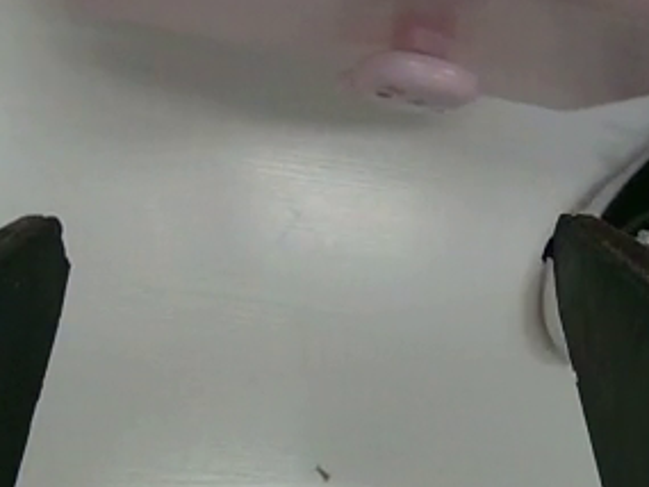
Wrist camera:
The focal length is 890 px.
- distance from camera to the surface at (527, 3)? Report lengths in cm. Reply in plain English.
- The z-distance from the camera to the surface at (527, 3) is 33.0 cm.
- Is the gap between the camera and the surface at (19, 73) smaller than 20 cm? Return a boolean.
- false
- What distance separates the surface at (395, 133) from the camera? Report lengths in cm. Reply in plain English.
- The distance from the camera to the surface at (395, 133) is 58.2 cm.
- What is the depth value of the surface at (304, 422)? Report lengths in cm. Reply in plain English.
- Relative to the camera, the surface at (304, 422) sits at a depth of 56.0 cm.
